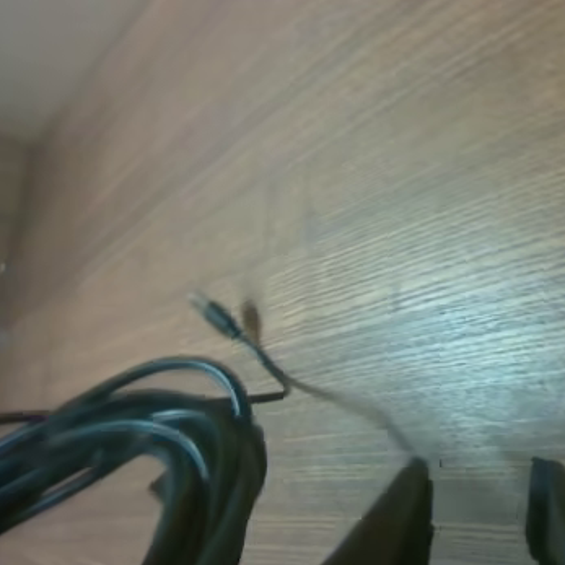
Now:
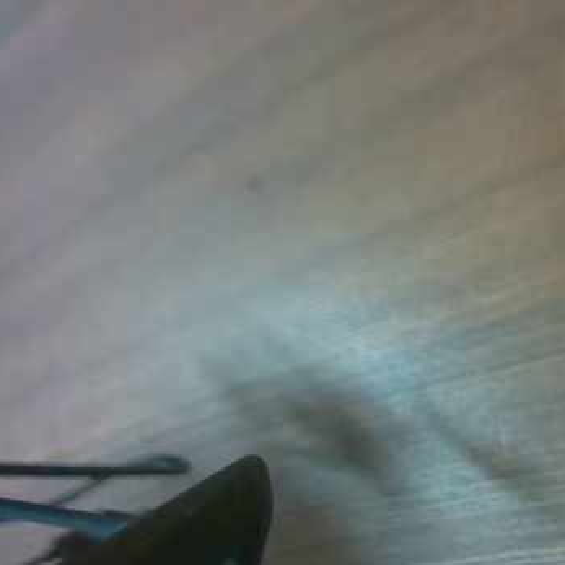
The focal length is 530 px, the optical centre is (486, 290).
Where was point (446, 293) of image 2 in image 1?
out of view
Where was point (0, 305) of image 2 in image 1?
[260, 155]
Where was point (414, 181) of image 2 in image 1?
out of view
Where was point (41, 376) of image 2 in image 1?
[305, 230]
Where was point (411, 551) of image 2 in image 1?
out of view
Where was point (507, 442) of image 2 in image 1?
out of view
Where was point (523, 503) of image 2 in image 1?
out of view
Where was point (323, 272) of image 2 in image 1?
out of view
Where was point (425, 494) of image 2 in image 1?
out of view
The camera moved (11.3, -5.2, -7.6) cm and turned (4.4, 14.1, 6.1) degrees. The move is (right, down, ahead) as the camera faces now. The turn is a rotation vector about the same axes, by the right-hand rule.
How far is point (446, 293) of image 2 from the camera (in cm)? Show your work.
Same point in image 1: out of view, so can't triangulate
Estimated depth ≈ 21.7 cm
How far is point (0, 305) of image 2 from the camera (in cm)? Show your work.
Same point in image 1: (260, 155)
Lens distortion: too large to triangulate
Estimated depth ≈ 36.2 cm
